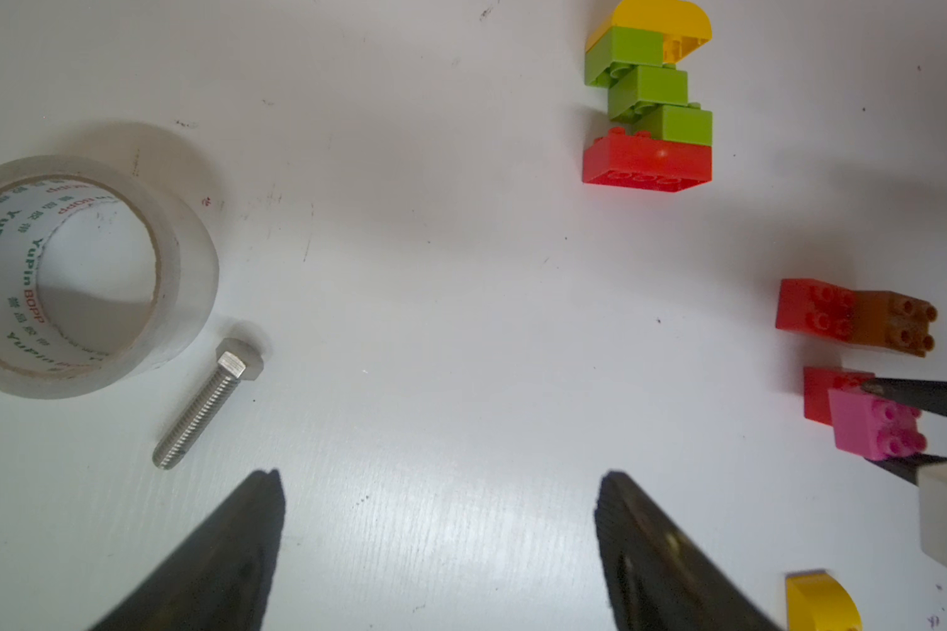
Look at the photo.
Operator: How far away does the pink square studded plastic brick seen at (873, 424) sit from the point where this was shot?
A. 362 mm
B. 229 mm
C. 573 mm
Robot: B. 229 mm
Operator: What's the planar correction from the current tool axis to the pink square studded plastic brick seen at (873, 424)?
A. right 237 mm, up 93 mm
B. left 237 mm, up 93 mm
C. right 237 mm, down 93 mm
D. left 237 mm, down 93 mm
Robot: C. right 237 mm, down 93 mm
